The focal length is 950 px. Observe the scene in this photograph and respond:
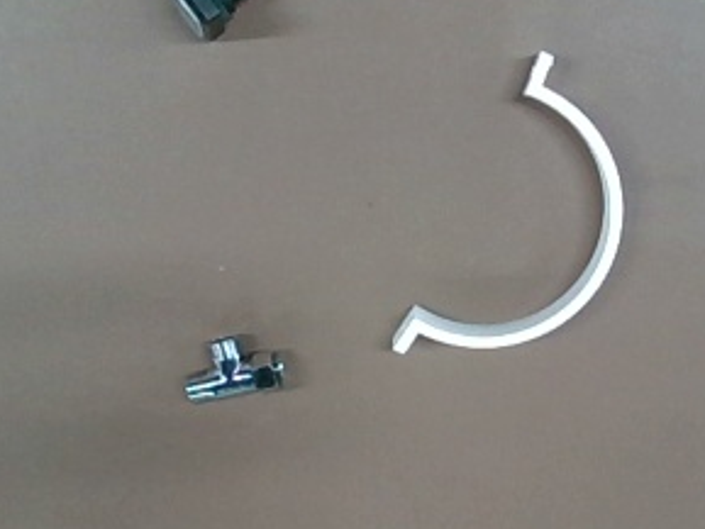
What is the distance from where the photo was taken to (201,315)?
1.939ft

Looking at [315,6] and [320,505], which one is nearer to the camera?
[315,6]

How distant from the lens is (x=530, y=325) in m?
0.561

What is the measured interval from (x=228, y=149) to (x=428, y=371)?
18.2 centimetres

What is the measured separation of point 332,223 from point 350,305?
2.05 inches

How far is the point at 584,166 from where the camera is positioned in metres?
0.557

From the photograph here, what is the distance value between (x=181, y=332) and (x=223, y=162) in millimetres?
110

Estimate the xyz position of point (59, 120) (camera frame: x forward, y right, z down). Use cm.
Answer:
(57.8, -17.6, -8.6)

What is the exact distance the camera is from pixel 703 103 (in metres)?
0.546

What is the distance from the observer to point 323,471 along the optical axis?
602 mm

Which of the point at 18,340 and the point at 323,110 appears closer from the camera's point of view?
the point at 323,110

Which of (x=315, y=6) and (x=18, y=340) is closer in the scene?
(x=315, y=6)

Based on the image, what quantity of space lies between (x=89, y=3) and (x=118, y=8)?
1.8 centimetres

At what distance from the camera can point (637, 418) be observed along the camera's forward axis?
580mm

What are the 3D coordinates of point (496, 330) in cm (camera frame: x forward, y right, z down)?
(56.9, 8.7, 4.0)

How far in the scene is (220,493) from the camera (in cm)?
61.0

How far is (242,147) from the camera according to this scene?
1.876 feet

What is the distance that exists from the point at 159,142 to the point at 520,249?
0.744 ft

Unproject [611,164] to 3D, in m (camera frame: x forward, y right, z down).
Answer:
(0.541, 0.149, -0.057)

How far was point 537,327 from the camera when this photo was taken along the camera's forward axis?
56.0 centimetres

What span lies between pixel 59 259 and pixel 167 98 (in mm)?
121
